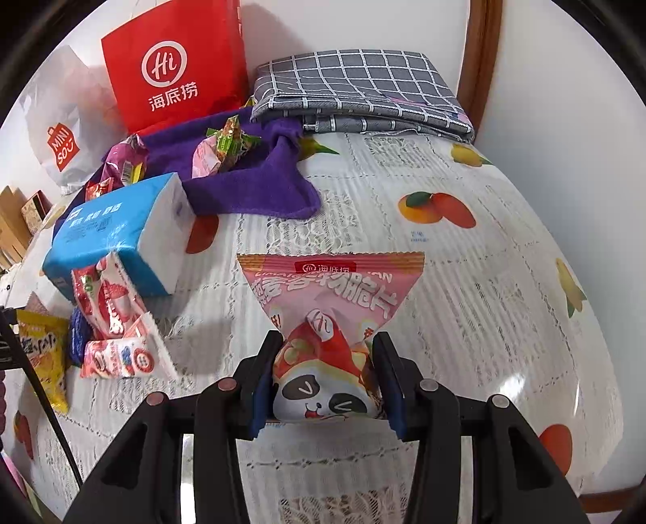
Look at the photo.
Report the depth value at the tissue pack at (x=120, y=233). Roughly 12.1 cm.
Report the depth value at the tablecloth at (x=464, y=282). Roughly 16.7 cm.
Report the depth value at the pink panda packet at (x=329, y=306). Roughly 9.6 cm.
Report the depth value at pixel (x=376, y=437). Roughly 11.0 cm.
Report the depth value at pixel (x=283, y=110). Roughly 25.7 cm.
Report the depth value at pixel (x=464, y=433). Roughly 6.1 cm.
